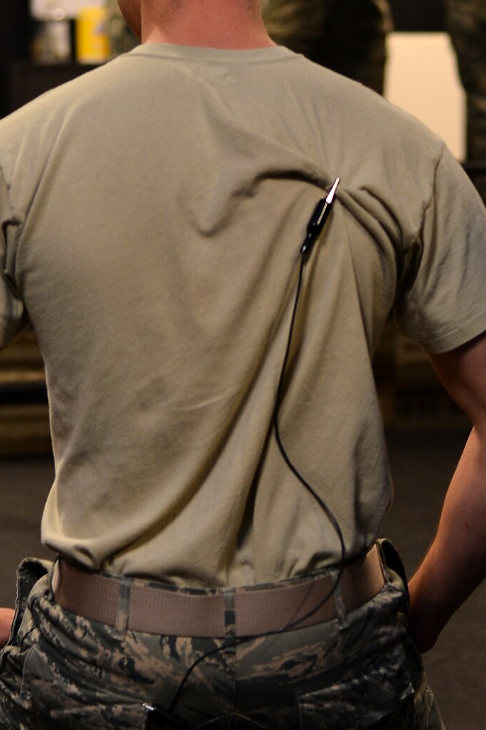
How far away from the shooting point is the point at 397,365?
3.52m

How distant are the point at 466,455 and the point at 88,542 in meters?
0.32

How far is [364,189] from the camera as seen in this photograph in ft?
3.72

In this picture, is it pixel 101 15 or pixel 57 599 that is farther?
pixel 101 15

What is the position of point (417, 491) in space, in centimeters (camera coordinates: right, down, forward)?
(35, 25, 297)

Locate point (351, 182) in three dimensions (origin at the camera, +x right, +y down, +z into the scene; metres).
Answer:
(0.08, -0.14, 1.14)

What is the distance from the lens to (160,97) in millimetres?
1129

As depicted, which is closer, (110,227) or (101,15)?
(110,227)

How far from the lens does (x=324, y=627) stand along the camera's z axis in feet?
3.77

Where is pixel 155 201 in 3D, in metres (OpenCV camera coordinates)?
(-0.07, -0.12, 1.11)

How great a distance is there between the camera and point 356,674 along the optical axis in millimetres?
1171

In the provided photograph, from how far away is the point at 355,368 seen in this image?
1.16 meters

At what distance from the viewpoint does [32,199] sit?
112 centimetres

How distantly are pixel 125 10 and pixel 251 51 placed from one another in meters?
0.13

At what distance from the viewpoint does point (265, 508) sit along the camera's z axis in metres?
1.15

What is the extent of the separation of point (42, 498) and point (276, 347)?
1.92 metres

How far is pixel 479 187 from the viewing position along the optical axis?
3.87m

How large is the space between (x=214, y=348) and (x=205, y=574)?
17 centimetres

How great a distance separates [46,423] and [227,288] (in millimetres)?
2344

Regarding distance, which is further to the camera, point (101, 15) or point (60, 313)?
point (101, 15)

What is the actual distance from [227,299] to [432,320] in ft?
0.57
